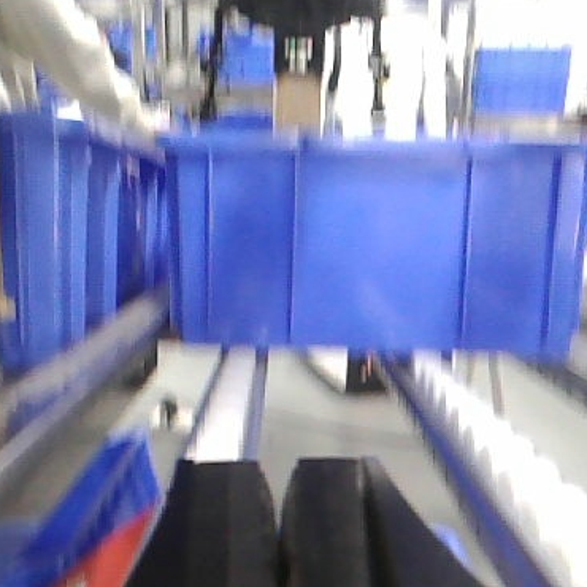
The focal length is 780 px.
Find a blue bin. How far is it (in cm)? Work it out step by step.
Location: (370, 245)
Edge pixels: (172, 236), (581, 253)
Apparent span = sqrt((581 - 172)**2 + (253 - 236)**2) = 409 px
Real span ~ 32.3 cm
Distance from the camera = focal length * real span / apparent span = 780 * 32.3 / 409 = 61.6 cm
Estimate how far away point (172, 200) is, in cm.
62.0
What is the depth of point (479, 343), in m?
0.638
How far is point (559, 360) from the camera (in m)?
0.646
